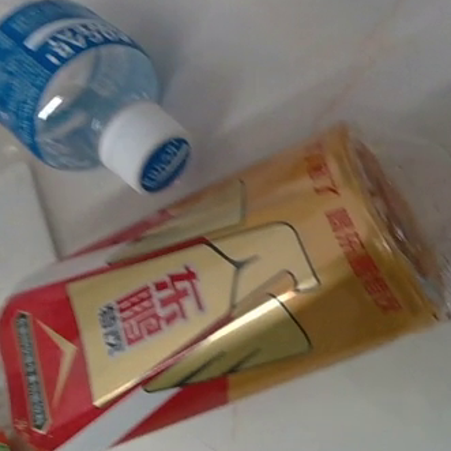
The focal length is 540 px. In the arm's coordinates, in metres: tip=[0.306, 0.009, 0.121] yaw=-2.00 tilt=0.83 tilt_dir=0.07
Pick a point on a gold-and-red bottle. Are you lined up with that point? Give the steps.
Gold-and-red bottle: at (203, 315)
Going straight down, the gripper lands at: (325, 337)
Offset right in the picture: about -0.032 m
Offset up in the picture: about 0.005 m
Picture right, in the arm's axes = (cos(yaw), sin(yaw)) = (cos(-2.00), sin(-2.00)) = (-0.416, -0.909)
Picture up, in the arm's axes = (-sin(yaw), cos(yaw)) = (0.909, -0.416)
Move = offset right * picture right + offset up * picture up = -0.032 * (-0.416, -0.909) + 0.005 * (0.909, -0.416) = (0.018, 0.027) m
Target = tip + move = (0.306, 0.009) + (0.018, 0.027) = (0.324, 0.036) m
Length of the move = sqrt(0.018^2 + 0.027^2) = 0.032 m
Lined up (within 0.02 m)? 0.032 >= 0.02, so no
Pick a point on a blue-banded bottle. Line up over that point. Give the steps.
Blue-banded bottle: at (59, 76)
Going straight down, the gripper lands at: (325, 337)
Offset right in the picture: about -0.098 m
Offset up in the picture: about 0.089 m
Picture right, in the arm's axes = (cos(yaw), sin(yaw)) = (cos(-2.00), sin(-2.00)) = (-0.416, -0.909)
Picture up, in the arm's axes = (-sin(yaw), cos(yaw)) = (0.909, -0.416)
Move = offset right * picture right + offset up * picture up = -0.098 * (-0.416, -0.909) + 0.089 * (0.909, -0.416) = (0.122, 0.052) m
Target = tip + move = (0.306, 0.009) + (0.122, 0.052) = (0.428, 0.061) m
Length of the move = sqrt(0.122^2 + 0.052^2) = 0.133 m
Lined up before moving (within 0.02 m)? 0.133 >= 0.02, so no
